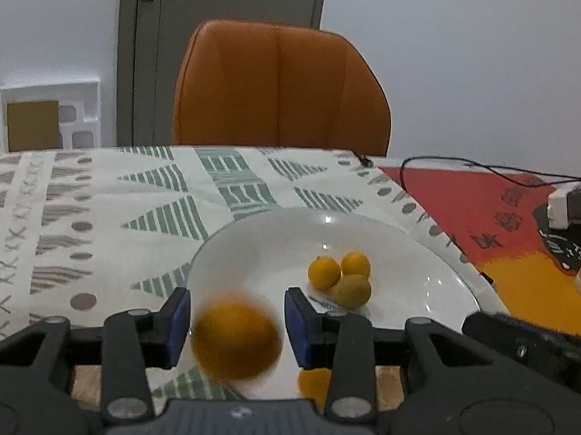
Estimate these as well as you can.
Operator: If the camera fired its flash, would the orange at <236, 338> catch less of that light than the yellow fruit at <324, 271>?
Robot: no
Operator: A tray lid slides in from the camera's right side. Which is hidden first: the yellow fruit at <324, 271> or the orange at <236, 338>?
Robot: the yellow fruit
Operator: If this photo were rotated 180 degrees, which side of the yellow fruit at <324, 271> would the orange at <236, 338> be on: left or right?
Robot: right
